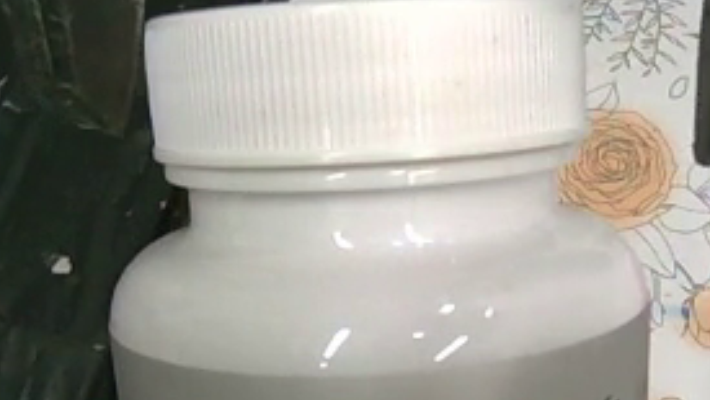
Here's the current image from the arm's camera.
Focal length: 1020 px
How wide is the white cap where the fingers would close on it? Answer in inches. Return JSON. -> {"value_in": 0.5}
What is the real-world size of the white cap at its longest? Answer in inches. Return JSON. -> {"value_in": 1.4}
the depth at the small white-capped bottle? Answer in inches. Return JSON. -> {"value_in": 2.9}
